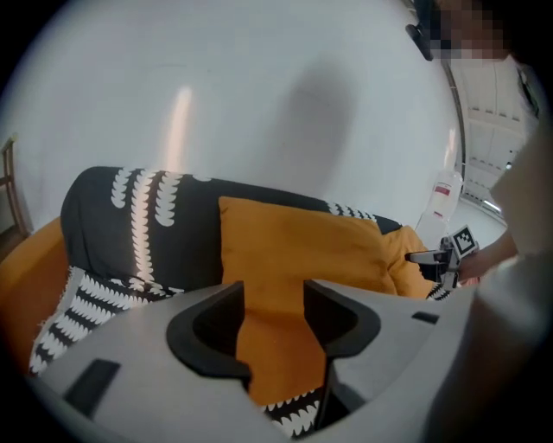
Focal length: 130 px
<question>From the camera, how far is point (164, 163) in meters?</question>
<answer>0.261 m or so.</answer>
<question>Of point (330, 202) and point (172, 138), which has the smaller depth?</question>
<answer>Point (172, 138) is in front.</answer>
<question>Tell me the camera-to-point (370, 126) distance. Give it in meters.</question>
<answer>Somewhere near 0.376 m.</answer>
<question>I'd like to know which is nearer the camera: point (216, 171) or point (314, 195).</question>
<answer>That would be point (216, 171).</answer>
